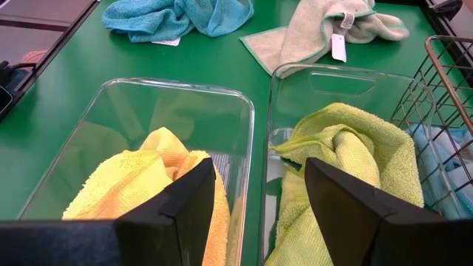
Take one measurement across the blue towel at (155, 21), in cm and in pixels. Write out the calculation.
Real size: about 27.5 cm
Opposite edges: (102, 21), (245, 21)
Apparent size = 245 - 102 = 143 px
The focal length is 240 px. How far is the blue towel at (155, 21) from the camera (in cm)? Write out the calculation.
Depth = focal length * real size / apparent size = 240 * 27.5 / 143 = 46.2 cm
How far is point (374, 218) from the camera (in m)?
0.060
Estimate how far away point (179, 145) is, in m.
0.261
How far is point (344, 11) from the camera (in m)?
0.419
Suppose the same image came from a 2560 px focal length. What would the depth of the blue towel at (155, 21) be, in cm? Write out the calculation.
Depth = focal length * real size / apparent size = 2560 * 27.5 / 143 = 492.3 cm
